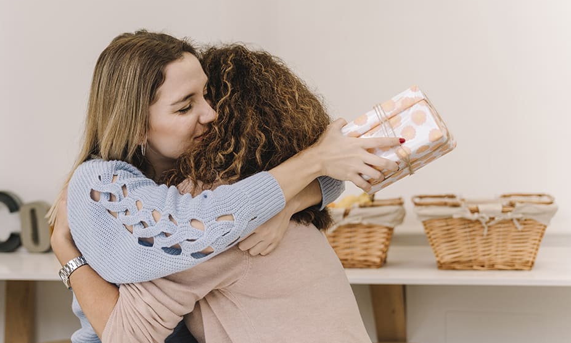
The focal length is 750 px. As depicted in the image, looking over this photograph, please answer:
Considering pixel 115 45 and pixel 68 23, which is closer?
pixel 115 45

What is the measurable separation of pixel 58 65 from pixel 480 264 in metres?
1.64

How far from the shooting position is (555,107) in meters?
2.39

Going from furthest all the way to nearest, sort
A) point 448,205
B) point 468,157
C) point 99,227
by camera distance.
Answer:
point 468,157 → point 448,205 → point 99,227

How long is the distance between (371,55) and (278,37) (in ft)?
1.06

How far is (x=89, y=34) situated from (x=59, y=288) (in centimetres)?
95

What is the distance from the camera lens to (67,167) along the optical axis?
2729 mm

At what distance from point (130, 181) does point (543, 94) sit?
5.55 feet

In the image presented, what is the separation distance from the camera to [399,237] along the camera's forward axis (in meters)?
2.55

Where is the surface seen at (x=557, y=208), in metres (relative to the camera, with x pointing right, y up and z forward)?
(0.73, -0.10, 2.02)

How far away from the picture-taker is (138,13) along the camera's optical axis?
2.64m

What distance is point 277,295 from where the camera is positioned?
3.66ft

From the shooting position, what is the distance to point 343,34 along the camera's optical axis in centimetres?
252

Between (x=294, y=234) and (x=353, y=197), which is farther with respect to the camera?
(x=353, y=197)

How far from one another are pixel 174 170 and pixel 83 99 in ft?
5.39

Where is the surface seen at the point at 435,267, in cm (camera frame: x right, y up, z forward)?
(43, -27, 214)

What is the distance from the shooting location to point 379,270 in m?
2.10

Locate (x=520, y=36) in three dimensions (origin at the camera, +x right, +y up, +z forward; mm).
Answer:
(746, 428, 2410)

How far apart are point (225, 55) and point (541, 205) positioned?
1.13 m

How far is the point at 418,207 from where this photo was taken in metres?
2.10

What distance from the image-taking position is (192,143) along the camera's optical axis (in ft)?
3.88

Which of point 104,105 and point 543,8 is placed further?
point 543,8

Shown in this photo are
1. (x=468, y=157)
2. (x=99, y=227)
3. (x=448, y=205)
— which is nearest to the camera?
(x=99, y=227)
